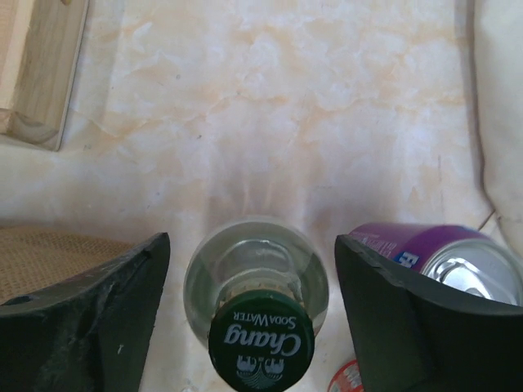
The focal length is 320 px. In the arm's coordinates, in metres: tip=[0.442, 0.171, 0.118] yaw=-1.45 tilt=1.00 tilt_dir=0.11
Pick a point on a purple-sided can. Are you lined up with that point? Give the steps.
Purple-sided can: pixel (433, 254)
Going straight down, the gripper lands at: (253, 242)
Gap right in the image ≈ 0.078 m
Gap up in the image ≈ -0.005 m
Image right, in the arm's axes = (cos(yaw), sin(yaw)) = (cos(-1.45), sin(-1.45)) = (0.121, -0.993)
Image up, in the arm's axes = (-sin(yaw), cos(yaw)) = (0.993, 0.121)
Move = gap right × image right + gap up × image up = 0.078 × (0.121, -0.993) + (-0.005) × (0.993, 0.121) = (0.004, -0.078) m
New position = tip + move = (0.442, 0.171) + (0.004, -0.078) = (0.446, 0.093) m
Distance to move = √(0.004² + (-0.078)²) = 0.078 m
Lined up (within 0.02 m)? 0.078 ≥ 0.02, so no
